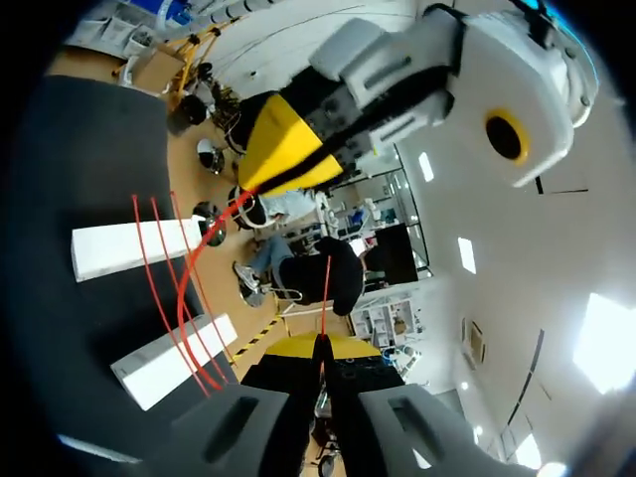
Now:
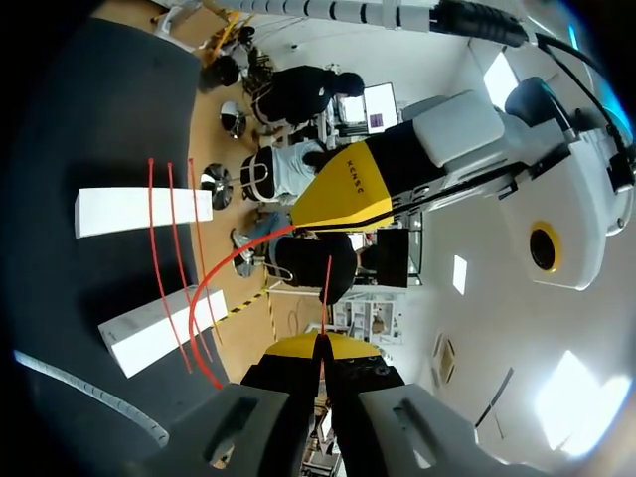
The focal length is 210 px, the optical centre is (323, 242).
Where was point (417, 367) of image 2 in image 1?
[448, 356]
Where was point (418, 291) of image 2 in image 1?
[431, 282]
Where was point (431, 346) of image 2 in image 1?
[458, 332]
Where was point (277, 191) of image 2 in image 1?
[268, 214]
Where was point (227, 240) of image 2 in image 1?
[230, 274]
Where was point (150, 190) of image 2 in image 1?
[138, 225]
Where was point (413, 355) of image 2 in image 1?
[442, 345]
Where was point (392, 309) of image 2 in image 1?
[409, 307]
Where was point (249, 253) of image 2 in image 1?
[255, 282]
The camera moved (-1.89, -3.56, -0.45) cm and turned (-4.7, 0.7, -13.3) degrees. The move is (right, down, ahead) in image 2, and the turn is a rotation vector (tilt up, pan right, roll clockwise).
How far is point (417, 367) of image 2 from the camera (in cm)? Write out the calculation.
In image 1: (448, 356)
Lens distortion: too large to triangulate
Estimated depth ≈ 439.2 cm
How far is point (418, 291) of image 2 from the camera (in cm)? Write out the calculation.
In image 1: (431, 282)
Lens distortion: too large to triangulate
Estimated depth ≈ 443.6 cm
